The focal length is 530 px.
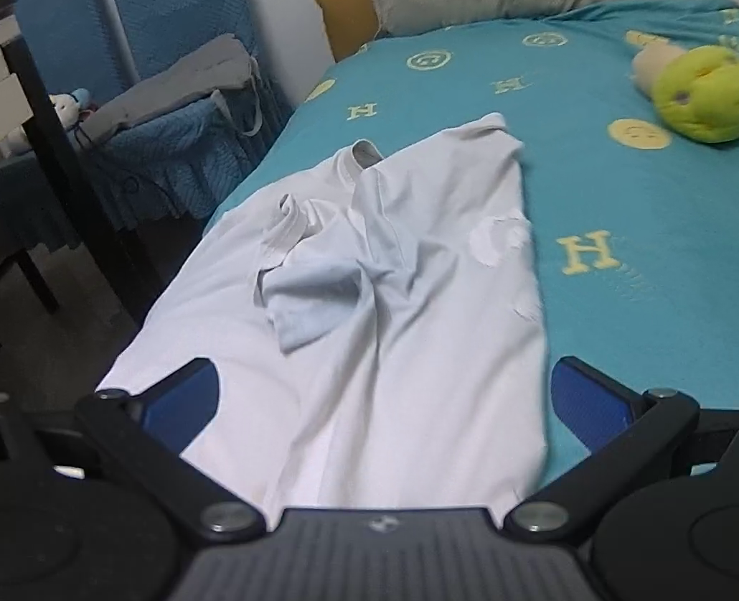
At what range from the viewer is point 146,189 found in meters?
1.027

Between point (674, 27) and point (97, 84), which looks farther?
point (97, 84)

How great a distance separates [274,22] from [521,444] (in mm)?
1216

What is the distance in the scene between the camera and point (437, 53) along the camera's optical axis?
82.4 centimetres

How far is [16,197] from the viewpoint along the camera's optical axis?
3.436ft

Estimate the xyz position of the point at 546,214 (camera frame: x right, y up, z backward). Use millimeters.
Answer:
(150, 71, -432)

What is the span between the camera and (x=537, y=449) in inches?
10.06

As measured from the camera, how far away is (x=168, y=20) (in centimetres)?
112.7

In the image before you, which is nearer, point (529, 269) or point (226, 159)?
point (529, 269)

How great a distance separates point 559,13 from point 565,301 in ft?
2.405

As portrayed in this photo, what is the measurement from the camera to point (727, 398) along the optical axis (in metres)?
0.261

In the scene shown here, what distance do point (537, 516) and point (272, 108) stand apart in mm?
1217

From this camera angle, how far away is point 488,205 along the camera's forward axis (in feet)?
1.378

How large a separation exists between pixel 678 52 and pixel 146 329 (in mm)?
659

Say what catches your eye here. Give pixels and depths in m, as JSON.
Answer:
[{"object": "shirt", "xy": [377, 323], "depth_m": 0.366}, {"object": "green plush toy", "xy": [707, 93], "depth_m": 0.441}, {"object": "bed", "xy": [664, 251], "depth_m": 0.366}]

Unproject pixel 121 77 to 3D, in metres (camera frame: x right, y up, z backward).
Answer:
(-0.684, 0.585, -1.250)

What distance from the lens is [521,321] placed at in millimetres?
329

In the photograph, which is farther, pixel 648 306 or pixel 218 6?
pixel 218 6
